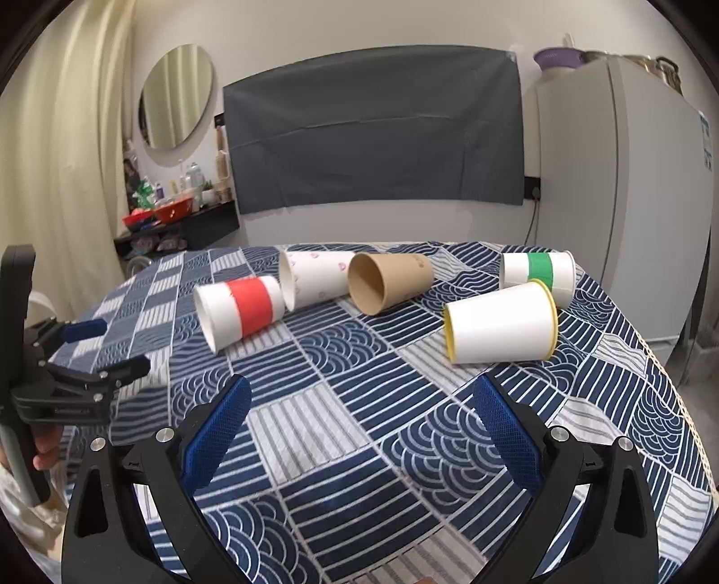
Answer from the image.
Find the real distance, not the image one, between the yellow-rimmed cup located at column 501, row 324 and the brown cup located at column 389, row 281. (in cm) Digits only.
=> 12.2
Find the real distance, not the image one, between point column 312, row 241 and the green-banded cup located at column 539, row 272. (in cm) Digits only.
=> 94.2
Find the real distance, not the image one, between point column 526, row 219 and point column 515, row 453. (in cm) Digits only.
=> 105.3
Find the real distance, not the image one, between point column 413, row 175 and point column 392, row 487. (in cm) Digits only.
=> 94.8
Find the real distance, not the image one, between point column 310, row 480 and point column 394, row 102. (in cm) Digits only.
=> 101.9
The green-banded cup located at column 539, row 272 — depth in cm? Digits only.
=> 26.6
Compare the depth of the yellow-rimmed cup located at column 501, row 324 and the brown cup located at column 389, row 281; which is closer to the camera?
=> yellow-rimmed cup
